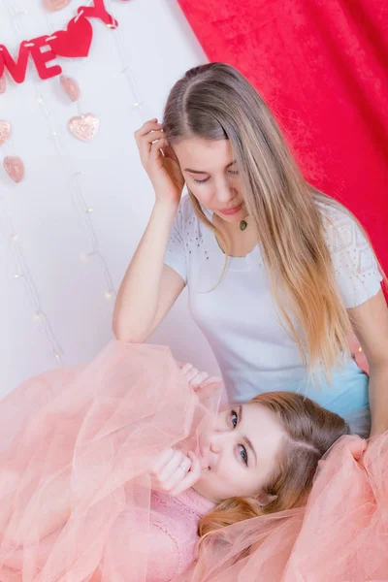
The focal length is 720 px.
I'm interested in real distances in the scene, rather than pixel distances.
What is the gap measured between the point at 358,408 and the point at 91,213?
3.43 ft

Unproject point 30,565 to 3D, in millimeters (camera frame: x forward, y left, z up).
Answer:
(1259, 287, -483)

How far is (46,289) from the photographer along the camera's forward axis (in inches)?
90.7

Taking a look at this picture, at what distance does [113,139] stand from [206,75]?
78 cm

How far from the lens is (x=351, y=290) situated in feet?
5.51

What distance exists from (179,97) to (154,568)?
989mm

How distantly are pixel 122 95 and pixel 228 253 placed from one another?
0.76 metres

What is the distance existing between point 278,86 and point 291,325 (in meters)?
0.89

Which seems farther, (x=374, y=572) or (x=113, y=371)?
(x=113, y=371)

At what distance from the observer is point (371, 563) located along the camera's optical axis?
1.18m

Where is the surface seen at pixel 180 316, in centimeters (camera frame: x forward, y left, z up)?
(244, 4, -9)

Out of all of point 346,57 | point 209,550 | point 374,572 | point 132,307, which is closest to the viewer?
point 374,572

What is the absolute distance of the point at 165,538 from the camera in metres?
1.38

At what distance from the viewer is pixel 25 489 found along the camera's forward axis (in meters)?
1.37

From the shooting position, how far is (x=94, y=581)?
4.29ft

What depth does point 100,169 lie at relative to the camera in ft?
7.50

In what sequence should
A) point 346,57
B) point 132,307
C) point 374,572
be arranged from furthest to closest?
point 346,57 → point 132,307 → point 374,572

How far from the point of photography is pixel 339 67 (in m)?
2.20

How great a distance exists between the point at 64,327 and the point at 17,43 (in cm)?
90

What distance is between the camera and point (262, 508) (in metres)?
1.53

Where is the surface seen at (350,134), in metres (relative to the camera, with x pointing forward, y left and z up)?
(2.24, -0.49, 0.49)
